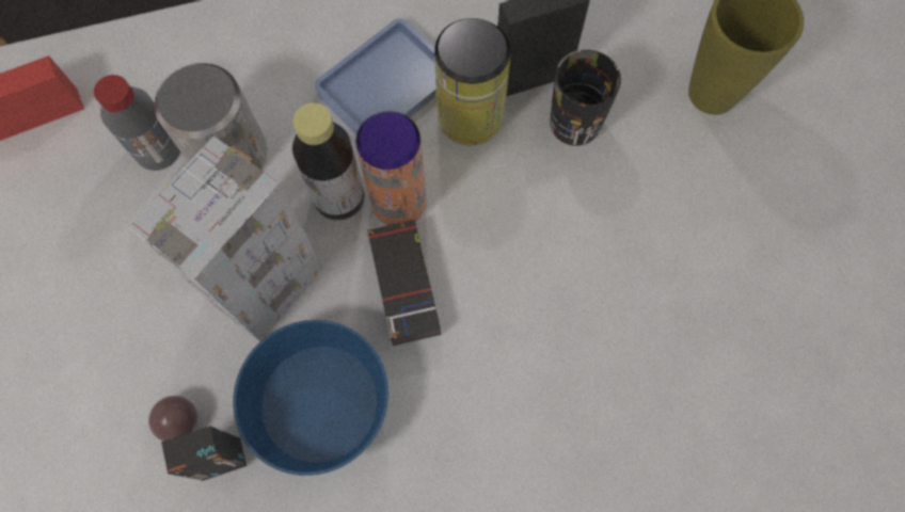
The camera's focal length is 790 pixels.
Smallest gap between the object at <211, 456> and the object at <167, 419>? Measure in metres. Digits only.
0.01
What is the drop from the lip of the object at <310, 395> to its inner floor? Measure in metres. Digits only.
0.04
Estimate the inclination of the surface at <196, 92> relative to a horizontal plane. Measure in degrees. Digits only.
0
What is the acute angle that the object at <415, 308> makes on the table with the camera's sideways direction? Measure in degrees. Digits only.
77
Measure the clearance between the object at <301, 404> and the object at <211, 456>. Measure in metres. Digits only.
0.01
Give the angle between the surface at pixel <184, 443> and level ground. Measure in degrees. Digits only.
0
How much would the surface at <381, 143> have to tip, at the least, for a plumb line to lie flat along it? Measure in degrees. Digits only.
90
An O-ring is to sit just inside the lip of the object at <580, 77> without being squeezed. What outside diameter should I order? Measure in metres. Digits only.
0.06
